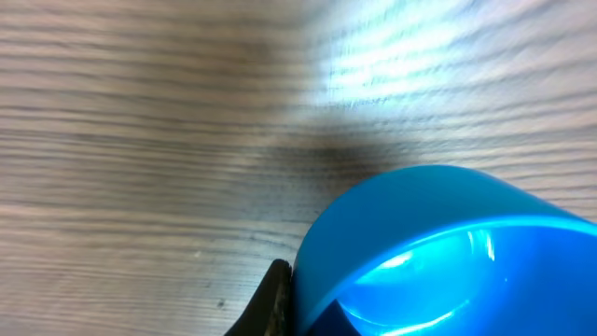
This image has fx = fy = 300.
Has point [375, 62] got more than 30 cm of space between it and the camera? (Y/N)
N

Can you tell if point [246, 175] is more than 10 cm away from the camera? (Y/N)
Y

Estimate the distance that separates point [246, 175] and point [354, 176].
5.6 cm

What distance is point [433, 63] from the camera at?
14.3 cm

